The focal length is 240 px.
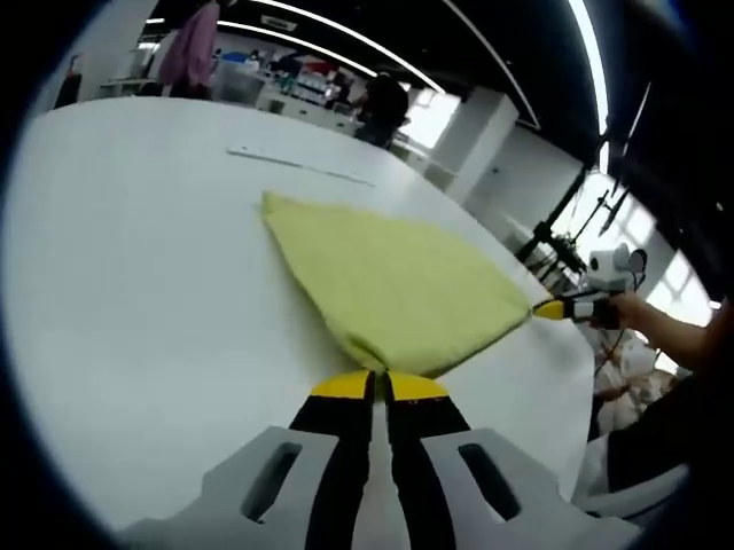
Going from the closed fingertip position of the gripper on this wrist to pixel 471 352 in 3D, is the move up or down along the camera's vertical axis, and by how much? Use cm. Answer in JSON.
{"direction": "down", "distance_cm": 2.2}

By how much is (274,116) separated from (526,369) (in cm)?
94.6

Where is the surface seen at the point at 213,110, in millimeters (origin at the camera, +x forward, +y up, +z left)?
(462, 452, 466)

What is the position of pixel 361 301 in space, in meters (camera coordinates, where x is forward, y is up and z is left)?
(0.171, -0.023, 0.011)

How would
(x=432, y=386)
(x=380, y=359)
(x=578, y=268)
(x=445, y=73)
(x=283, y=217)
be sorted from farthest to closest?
1. (x=445, y=73)
2. (x=578, y=268)
3. (x=283, y=217)
4. (x=380, y=359)
5. (x=432, y=386)

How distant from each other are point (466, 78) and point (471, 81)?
140 mm

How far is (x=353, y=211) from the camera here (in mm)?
304

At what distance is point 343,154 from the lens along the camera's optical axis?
0.578 m

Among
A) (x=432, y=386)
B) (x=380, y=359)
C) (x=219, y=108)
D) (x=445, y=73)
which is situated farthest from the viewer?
(x=445, y=73)

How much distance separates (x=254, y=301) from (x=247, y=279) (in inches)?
0.77

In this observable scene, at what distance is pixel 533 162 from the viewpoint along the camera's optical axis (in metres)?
3.859

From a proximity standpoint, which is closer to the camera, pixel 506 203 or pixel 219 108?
pixel 219 108

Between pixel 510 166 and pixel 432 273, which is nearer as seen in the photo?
pixel 432 273

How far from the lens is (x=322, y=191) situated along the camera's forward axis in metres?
0.316

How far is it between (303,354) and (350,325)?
0.034 meters

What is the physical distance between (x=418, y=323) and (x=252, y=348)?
120 mm

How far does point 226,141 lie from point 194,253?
30.1cm

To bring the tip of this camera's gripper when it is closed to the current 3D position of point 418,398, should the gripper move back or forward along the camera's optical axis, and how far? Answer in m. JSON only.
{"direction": "back", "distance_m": 0.040}

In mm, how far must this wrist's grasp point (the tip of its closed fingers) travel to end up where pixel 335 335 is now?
27

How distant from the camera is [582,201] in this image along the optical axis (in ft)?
10.701

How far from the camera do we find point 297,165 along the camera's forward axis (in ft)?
1.168

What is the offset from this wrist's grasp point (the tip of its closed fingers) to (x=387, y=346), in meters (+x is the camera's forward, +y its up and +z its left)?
(0.021, 0.003, -0.008)

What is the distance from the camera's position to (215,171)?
22.5cm

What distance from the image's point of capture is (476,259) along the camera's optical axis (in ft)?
1.278

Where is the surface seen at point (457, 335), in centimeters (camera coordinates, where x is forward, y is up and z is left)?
(19.7, -5.7, -6.8)

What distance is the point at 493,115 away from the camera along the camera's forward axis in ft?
11.020

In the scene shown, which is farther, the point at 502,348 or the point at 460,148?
the point at 460,148
